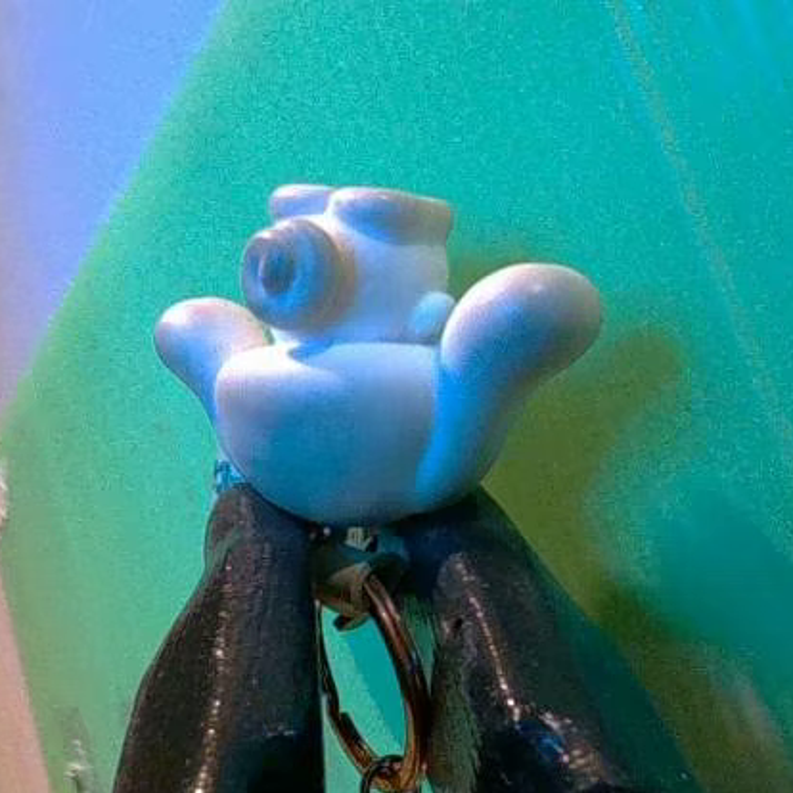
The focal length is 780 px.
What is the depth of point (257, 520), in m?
0.086
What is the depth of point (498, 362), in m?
0.076
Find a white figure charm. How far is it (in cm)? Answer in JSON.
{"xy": [362, 410], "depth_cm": 8.1}
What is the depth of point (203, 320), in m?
0.097
